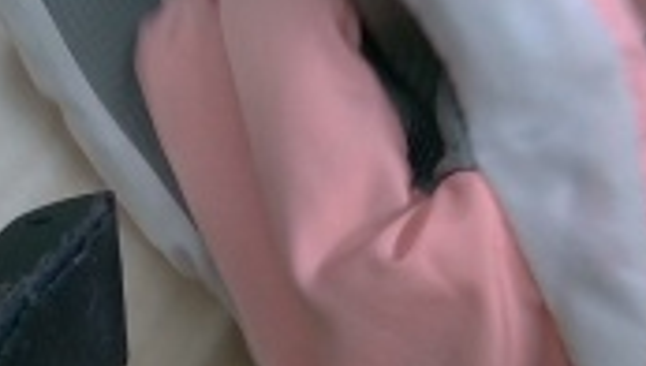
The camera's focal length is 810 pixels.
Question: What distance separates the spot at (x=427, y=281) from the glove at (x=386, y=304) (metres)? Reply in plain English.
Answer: Straight-line distance, the spot at (x=427, y=281) to the glove at (x=386, y=304): 0.005 m.

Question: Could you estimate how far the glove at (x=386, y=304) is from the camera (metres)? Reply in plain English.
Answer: The camera depth at the glove at (x=386, y=304) is 0.086 m.

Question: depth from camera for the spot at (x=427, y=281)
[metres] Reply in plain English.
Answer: The photo places the spot at (x=427, y=281) at a depth of 0.084 m.

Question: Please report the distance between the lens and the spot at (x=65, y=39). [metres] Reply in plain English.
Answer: As far as I can tell, the spot at (x=65, y=39) is 0.139 m from the camera.

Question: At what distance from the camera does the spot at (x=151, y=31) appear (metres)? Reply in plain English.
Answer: The spot at (x=151, y=31) appears at a camera distance of 0.138 m.

